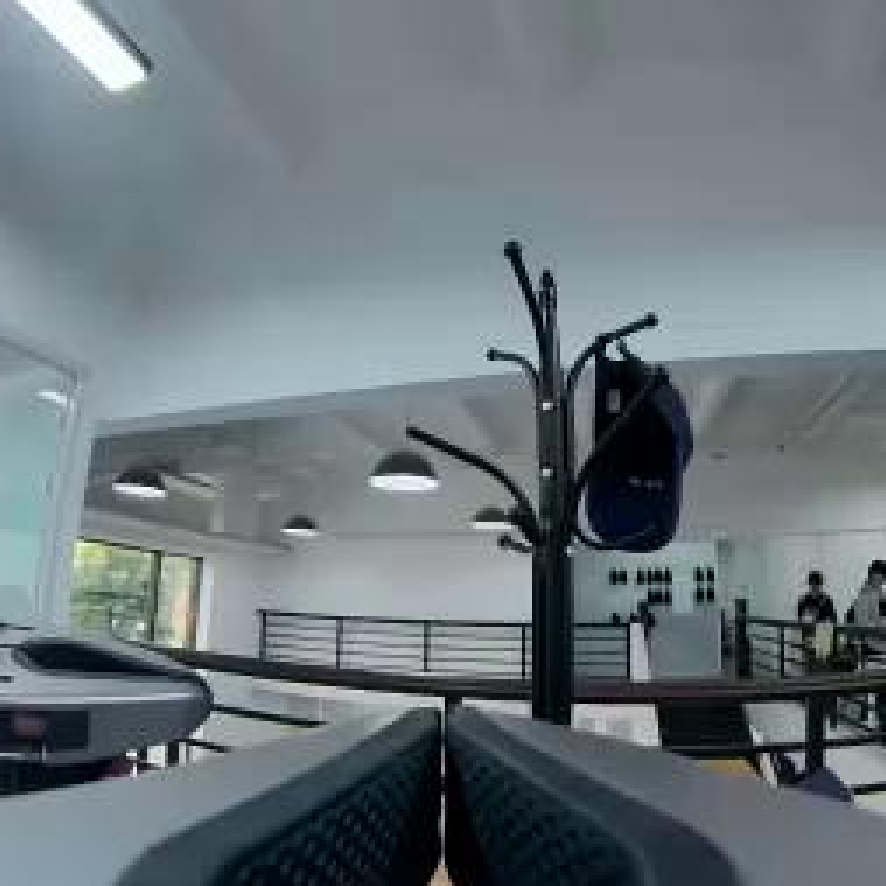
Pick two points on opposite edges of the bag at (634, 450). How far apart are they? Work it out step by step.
True size ≈ 12.4 cm
Endpoints: (597, 446), (687, 458)
Apparent size = sqrt((687 - 597)^2 + (458 - 446)^2) = 91 px
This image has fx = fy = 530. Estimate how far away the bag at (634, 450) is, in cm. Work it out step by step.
Distance from the camera = focal length * true size / apparent size = 530 * 12.4 / 91 = 72.2 cm
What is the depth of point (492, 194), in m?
2.316
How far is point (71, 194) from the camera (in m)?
2.503
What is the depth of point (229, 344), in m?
2.536
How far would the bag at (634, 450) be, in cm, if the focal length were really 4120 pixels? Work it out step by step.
Distance from the camera = focal length * true size / apparent size = 4120 * 12.4 / 91 = 561.4 cm
